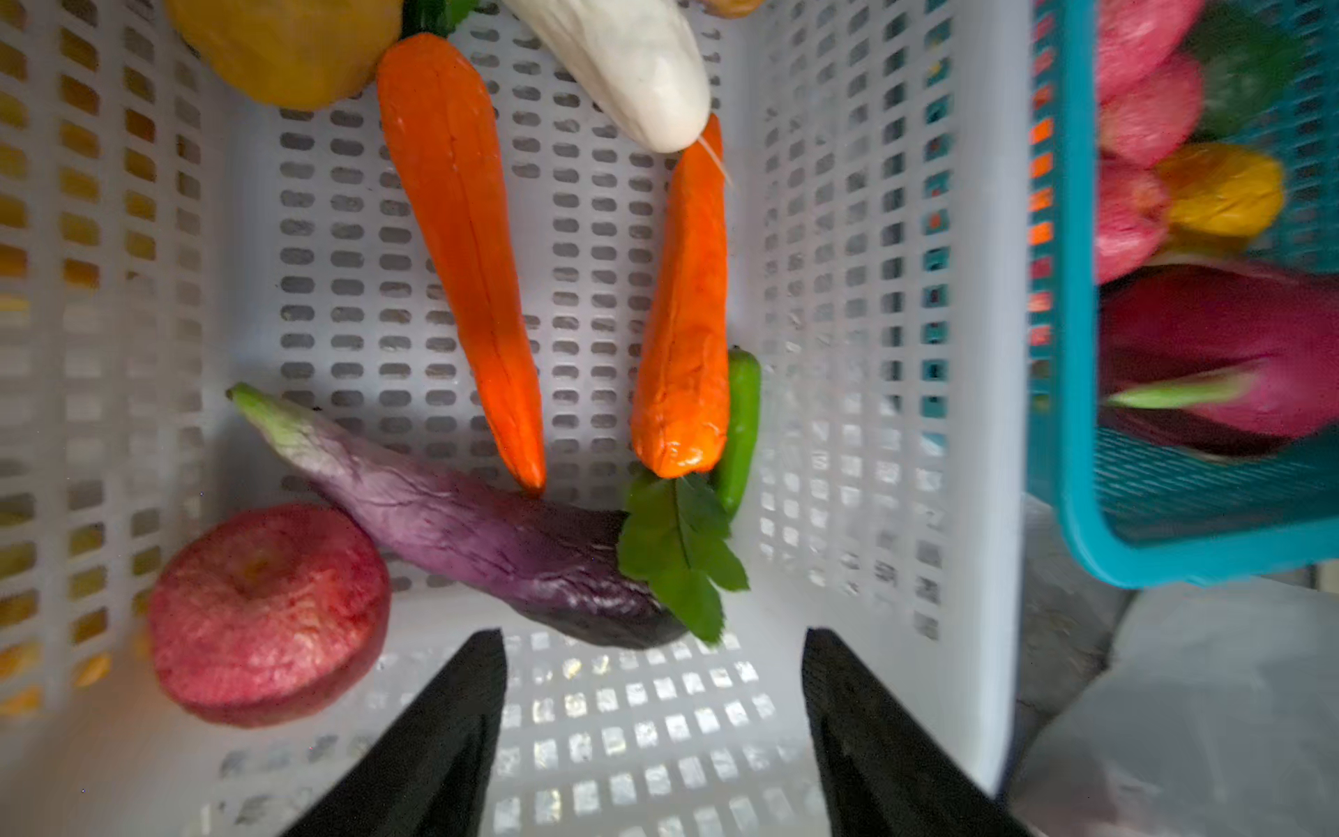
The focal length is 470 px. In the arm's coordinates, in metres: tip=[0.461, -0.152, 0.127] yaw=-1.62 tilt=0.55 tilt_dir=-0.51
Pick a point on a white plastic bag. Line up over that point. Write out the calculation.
White plastic bag: pixel (1099, 782)
Where the gripper would land: (602, 560)
Offset right in the image ≈ 0.277 m
Offset up in the image ≈ -0.146 m
Image right, in the arm's axes = (cos(yaw), sin(yaw)) = (cos(-1.62), sin(-1.62)) = (-0.049, -0.999)
Image up, in the arm's axes = (-sin(yaw), cos(yaw)) = (0.999, -0.049)
Move = offset right · image right + offset up · image up = 0.277 · (-0.049, -0.999) + (-0.146) · (0.999, -0.049) = (-0.159, -0.270) m
Goal = tip + move = (0.461, -0.152) + (-0.159, -0.270) = (0.302, -0.422) m
Distance to move = √((-0.159)² + (-0.270)²) = 0.313 m
Already lined up (within 0.02 m)? 0.313 ≥ 0.02, so no
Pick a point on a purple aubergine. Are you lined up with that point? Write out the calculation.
Purple aubergine: pixel (527, 550)
Where the gripper would land: (602, 560)
Offset right in the image ≈ -0.024 m
Offset up in the image ≈ 0.005 m
Image right, in the arm's axes = (cos(yaw), sin(yaw)) = (cos(-1.62), sin(-1.62)) = (-0.049, -0.999)
Image up, in the arm's axes = (-sin(yaw), cos(yaw)) = (0.999, -0.049)
Move = offset right · image right + offset up · image up = -0.024 · (-0.049, -0.999) + 0.005 · (0.999, -0.049) = (0.006, 0.024) m
Goal = tip + move = (0.461, -0.152) + (0.006, 0.024) = (0.467, -0.128) m
Distance to move = √(0.006² + 0.024²) = 0.025 m
Lined up (within 0.02 m)? 0.025 ≥ 0.02, so no
